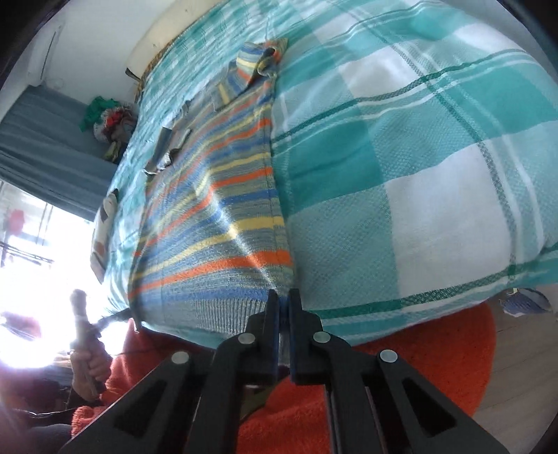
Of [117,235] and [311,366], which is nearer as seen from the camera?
[311,366]

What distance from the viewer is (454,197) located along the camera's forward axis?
0.292 ft

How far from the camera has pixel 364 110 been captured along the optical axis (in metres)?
0.147

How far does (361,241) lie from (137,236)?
447 millimetres

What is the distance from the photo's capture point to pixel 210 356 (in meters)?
0.072

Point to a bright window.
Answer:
(28, 279)

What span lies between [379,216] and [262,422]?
0.200 metres

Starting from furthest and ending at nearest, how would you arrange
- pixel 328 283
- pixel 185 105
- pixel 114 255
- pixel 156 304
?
pixel 114 255, pixel 185 105, pixel 156 304, pixel 328 283

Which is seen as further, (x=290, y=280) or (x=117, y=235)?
(x=117, y=235)

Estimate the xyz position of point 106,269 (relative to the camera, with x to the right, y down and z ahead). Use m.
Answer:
(-0.638, 0.107, 0.590)

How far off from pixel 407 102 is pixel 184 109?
1.718 feet

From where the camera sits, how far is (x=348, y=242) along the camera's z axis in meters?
0.131

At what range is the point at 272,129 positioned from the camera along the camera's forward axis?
208 millimetres

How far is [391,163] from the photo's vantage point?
0.123 m

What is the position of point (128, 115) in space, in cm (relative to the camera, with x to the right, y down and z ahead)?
(-174.7, -142.4, 167.8)

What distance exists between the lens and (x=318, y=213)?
149 mm

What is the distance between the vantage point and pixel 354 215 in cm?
13.3

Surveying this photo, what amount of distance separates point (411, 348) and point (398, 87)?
208 millimetres
